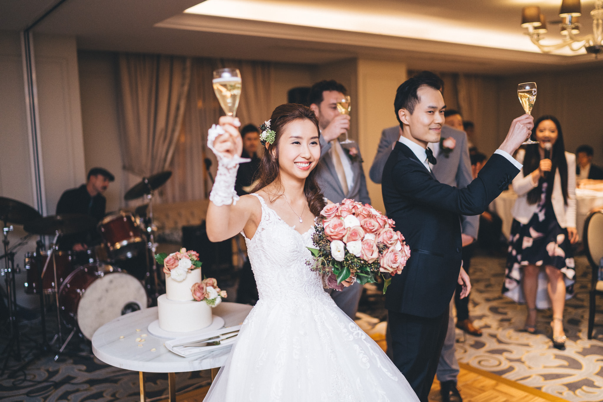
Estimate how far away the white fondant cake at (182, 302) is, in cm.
237.7
